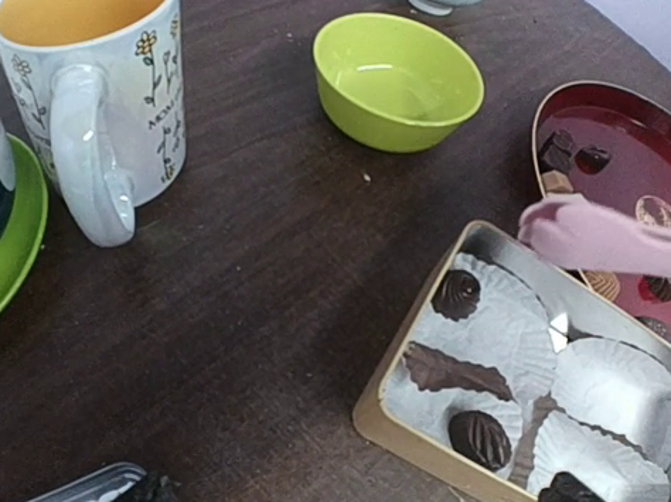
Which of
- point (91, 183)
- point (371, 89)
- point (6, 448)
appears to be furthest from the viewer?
point (371, 89)

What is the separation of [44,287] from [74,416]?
72mm

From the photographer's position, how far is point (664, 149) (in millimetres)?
398

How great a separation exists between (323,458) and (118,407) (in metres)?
0.101

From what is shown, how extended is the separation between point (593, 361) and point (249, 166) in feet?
0.789

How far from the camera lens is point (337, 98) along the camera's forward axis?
0.265m

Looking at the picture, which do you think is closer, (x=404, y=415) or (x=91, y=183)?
(x=91, y=183)

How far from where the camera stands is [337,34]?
11.74 inches

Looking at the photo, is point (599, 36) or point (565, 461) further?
point (599, 36)

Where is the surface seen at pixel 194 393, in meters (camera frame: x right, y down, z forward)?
(-0.068, 0.068, 0.214)

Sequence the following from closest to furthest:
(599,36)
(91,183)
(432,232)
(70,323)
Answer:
(91,183), (70,323), (432,232), (599,36)

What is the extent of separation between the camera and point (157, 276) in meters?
0.240

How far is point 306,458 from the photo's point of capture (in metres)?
0.209

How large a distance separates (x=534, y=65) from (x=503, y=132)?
12.6 centimetres

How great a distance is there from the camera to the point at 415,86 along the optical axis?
331 mm

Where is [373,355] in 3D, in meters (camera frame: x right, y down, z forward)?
(0.019, 0.054, 0.240)

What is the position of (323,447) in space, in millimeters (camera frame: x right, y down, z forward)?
(-6, 93, 213)

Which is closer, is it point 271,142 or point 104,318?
point 104,318

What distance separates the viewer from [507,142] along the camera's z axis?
1.134 ft

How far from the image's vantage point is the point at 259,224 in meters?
0.267

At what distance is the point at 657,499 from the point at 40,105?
14.62 inches

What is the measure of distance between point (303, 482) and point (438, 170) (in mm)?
214

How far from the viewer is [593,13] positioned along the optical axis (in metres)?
0.532
